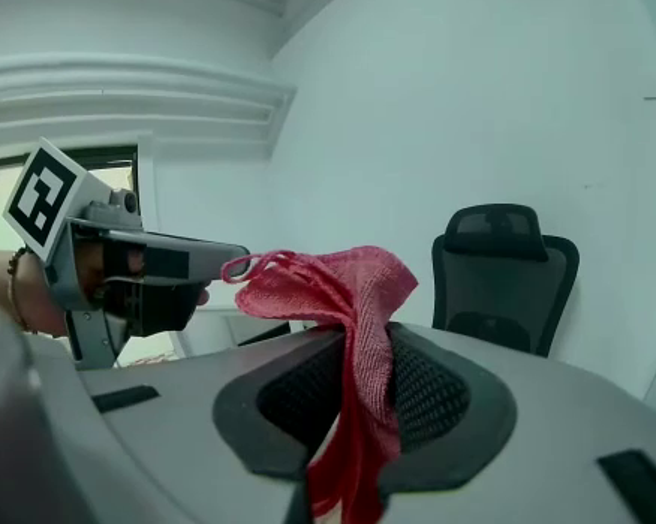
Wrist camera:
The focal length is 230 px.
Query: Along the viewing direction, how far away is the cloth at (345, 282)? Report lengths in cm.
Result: Approx. 10.1 centimetres
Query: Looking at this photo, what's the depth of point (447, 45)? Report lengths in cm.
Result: Approx. 56.9 centimetres
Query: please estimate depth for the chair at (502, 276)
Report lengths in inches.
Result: Approx. 24.7 inches
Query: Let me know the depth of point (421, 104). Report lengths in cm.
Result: Approx. 75.4 centimetres
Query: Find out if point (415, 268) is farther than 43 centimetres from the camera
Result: Yes
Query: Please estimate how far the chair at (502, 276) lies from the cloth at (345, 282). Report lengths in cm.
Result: Approx. 77.8 centimetres
